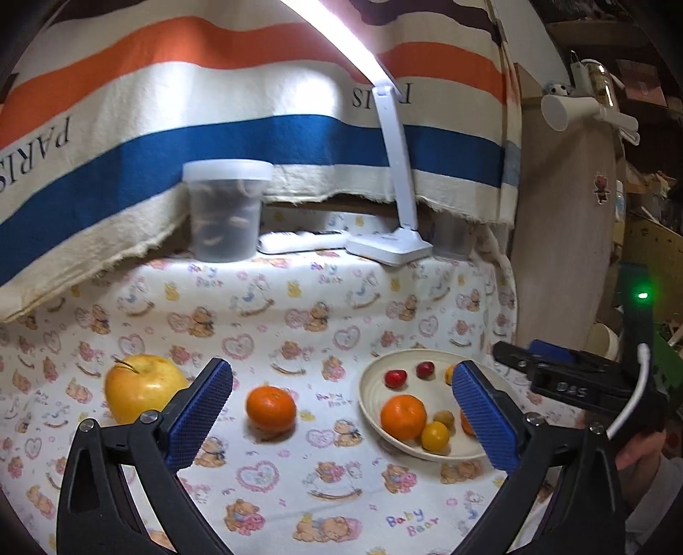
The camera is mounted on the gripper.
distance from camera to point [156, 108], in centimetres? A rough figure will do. Looks like 16 centimetres.
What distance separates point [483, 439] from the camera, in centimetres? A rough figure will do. Estimated at 7 centimetres.
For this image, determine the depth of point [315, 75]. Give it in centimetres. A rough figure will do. Point [315, 75] sits about 24 centimetres away.
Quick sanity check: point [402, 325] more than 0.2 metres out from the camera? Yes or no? Yes.
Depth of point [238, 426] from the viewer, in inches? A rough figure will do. That's 9 inches.
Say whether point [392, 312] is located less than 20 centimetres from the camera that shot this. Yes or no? No.
